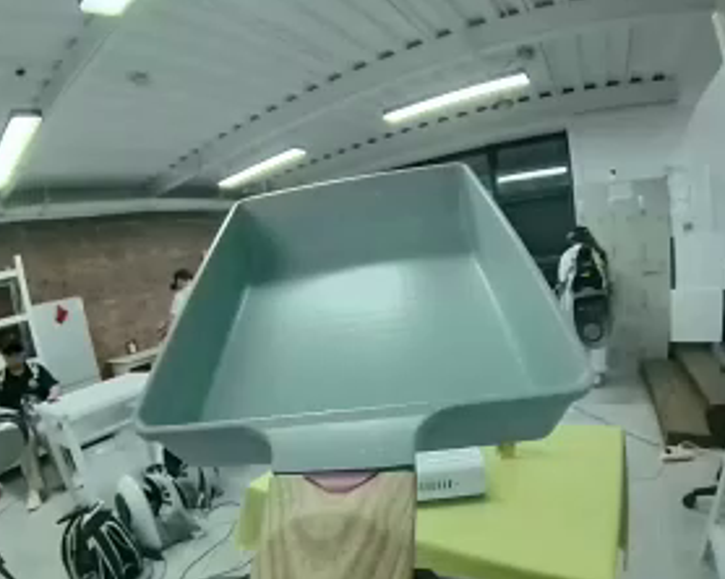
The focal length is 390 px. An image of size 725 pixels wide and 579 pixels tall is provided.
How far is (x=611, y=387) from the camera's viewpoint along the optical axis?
3131 mm

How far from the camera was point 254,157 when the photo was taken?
476.4 centimetres

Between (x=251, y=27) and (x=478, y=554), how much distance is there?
9.460 ft

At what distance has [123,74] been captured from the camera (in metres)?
2.37

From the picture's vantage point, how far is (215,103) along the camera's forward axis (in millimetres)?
3217

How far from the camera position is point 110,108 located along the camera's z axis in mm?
2744

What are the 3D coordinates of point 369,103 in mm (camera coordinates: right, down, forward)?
(74, -1855, 3887)

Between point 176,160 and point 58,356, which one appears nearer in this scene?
point 58,356

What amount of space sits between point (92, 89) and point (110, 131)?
30.59 inches

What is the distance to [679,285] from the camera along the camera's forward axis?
333.3cm

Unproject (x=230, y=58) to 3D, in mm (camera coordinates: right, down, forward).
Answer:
(-888, -1656, 2614)

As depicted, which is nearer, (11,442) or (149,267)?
(11,442)

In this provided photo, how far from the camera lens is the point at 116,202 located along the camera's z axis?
4.08 metres

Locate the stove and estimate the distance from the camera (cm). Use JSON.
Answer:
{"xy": [452, 473], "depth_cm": 69.0}

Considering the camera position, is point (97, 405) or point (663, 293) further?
point (663, 293)

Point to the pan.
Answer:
(363, 329)

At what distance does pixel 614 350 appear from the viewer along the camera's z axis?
12.029 feet

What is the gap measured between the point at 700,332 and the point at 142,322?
20.220 feet

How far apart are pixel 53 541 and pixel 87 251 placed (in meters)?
3.33
